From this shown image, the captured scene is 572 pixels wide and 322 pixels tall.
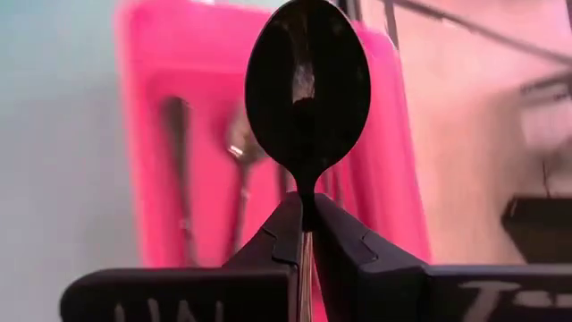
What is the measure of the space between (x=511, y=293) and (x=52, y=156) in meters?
0.211

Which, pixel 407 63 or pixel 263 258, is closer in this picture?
pixel 263 258

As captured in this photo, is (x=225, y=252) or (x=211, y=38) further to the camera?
(x=225, y=252)

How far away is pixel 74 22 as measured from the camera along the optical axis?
18.1 cm

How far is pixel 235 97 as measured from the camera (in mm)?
220

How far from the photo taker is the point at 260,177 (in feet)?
0.727

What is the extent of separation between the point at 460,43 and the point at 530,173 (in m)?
1.182

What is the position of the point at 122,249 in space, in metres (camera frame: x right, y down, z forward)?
(-0.100, 0.054, 0.177)

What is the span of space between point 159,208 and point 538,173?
3013 mm

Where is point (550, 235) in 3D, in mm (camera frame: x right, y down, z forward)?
(1721, 476, 1882)

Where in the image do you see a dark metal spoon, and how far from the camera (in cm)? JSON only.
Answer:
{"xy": [307, 89], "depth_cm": 9.3}

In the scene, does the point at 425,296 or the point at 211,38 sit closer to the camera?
the point at 425,296

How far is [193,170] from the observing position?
0.654ft

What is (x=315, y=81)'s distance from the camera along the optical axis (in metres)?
0.093

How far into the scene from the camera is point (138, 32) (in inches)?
5.74

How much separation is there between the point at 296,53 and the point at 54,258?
0.174 meters

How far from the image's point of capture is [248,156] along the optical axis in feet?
0.714

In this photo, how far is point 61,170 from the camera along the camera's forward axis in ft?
0.552
